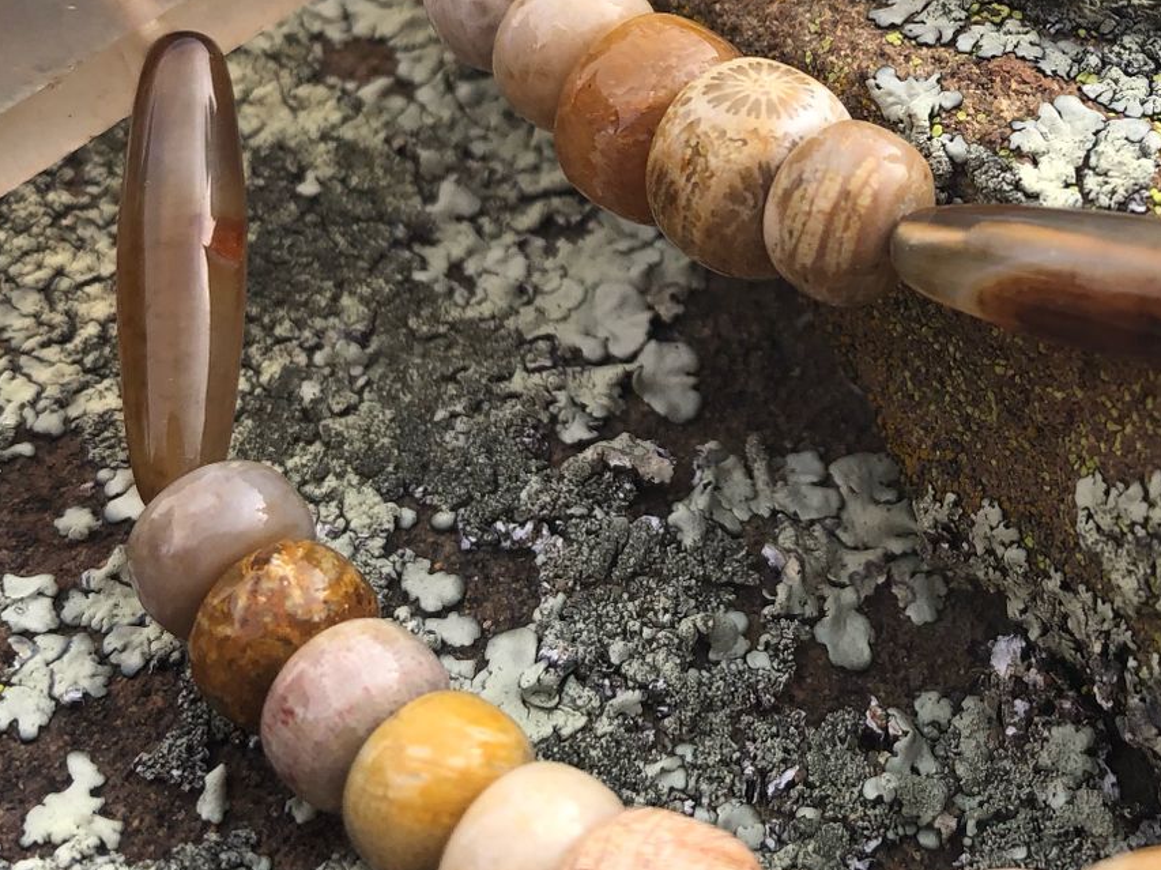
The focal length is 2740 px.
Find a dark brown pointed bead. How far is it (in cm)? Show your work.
Pixel: (180, 262)
Edges: (153, 496), (185, 33)
Apparent span = √((185 - 153)² + (496 - 33)²) = 464 px
Real span ≈ 2.6 cm
Depth = focal length · real span / apparent span = 2740 · 2.6 / 464 = 15.4 cm
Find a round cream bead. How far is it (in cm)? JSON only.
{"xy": [512, 861], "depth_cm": 13.4}
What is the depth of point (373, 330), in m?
0.16
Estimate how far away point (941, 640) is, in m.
0.15
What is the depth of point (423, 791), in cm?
13.7
